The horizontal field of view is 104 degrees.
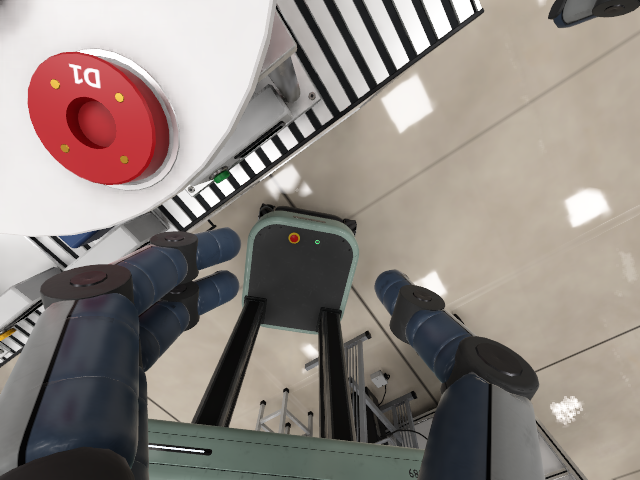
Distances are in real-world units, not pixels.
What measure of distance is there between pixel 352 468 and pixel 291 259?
773mm

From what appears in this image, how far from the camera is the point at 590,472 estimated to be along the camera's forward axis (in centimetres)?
208.7

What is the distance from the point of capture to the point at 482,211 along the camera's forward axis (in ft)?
4.217

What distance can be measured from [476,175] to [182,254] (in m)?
1.425

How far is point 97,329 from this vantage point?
51mm

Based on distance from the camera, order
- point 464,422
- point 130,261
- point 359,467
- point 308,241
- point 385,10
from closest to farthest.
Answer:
point 464,422 → point 130,261 → point 385,10 → point 359,467 → point 308,241

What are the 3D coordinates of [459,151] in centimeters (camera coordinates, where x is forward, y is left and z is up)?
(118.1, -65.4, 41.5)

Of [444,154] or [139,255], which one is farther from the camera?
[444,154]

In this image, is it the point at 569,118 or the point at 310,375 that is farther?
the point at 310,375

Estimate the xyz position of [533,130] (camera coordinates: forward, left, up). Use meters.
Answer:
(1.153, -0.977, 0.501)

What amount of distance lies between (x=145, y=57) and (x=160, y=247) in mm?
98

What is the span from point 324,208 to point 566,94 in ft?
3.843

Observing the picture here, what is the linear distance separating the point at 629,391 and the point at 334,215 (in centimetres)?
245.3

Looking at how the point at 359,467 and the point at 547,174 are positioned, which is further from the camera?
the point at 547,174

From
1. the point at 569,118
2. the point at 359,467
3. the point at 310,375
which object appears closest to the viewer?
the point at 359,467

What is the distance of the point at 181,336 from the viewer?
1.538m

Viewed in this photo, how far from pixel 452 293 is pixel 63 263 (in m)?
1.604

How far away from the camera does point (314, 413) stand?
1793 millimetres

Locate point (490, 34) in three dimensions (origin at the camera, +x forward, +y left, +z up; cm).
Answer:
(102.3, -69.2, 83.4)

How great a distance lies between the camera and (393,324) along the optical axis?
10.8 cm

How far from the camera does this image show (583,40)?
103.5 centimetres

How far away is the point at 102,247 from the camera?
33.8cm

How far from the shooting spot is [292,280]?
1.116 metres
